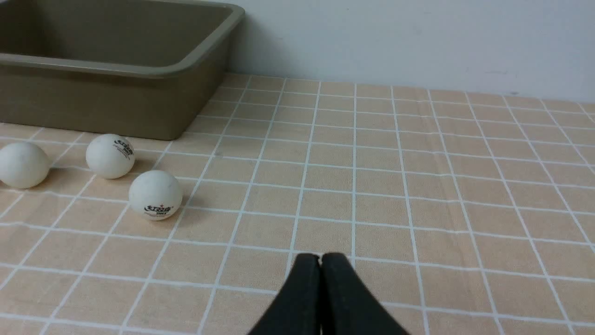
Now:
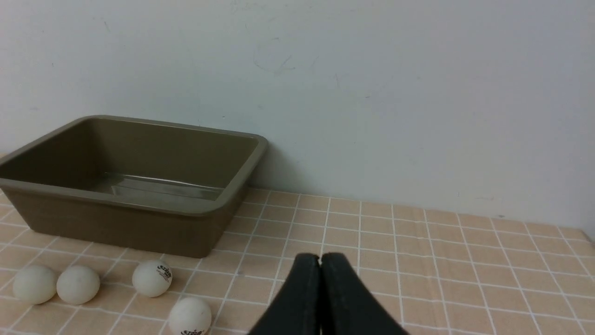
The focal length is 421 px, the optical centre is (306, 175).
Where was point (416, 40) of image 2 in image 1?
out of view
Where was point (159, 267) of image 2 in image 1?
[116, 141]
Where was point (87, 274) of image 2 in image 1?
[31, 152]
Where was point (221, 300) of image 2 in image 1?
[195, 181]
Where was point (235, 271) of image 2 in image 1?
[211, 152]
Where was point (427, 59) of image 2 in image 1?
out of view
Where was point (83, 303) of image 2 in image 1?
[30, 187]
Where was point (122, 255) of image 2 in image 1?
[78, 139]
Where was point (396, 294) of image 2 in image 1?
[398, 170]
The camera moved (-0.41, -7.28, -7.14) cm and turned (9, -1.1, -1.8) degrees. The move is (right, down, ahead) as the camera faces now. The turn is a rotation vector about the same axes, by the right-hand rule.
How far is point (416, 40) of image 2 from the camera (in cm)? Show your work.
Match in image 1: out of view, so can't triangulate
Depth by eye: about 53.6 cm
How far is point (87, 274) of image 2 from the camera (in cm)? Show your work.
Match in image 1: (31, 152)
Lens distortion: small
With the camera's turn undone = (31, 152) rotated by (-9, 1.1, 1.8) degrees = (42, 210)
Disparity in y = 210 - 274 = -64 px
Pixels from centre = 210 - 175 = 35 px
Depth = (focal length * move down - pixels from centre * move ahead) / disparity = (421 * (-7.28) - 35 * (-7.14)) / (-64) = (-3064.88 - (-249.9)) / (-64) = -2814.98 / (-64) = 44.0 cm
